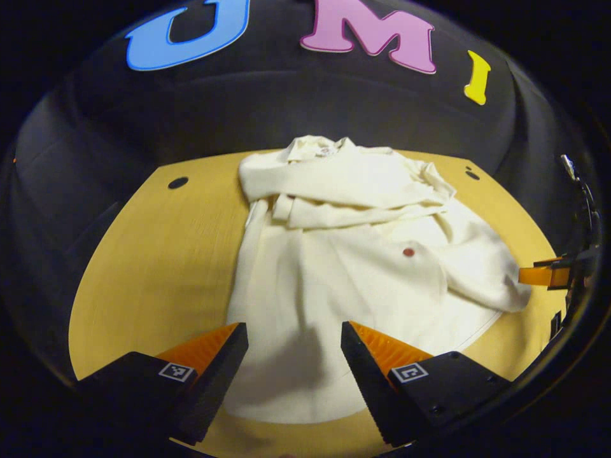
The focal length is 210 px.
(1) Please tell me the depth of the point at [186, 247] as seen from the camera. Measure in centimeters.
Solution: Estimated at 27 cm.
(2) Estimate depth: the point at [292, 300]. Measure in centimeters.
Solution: Somewhere near 20 cm.
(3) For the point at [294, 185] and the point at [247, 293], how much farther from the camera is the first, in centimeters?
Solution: Around 8 cm deeper.
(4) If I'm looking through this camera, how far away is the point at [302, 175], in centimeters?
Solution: Approximately 30 cm.
